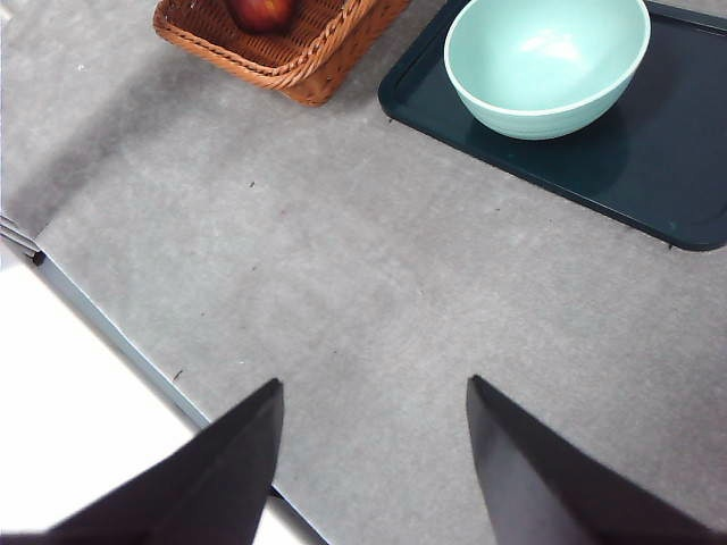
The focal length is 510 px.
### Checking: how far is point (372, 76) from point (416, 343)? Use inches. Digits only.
9.2

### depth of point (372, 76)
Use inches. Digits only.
16.7

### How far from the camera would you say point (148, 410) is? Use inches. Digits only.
14.1

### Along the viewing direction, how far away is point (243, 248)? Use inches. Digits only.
15.4

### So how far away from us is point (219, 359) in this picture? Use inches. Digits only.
14.1

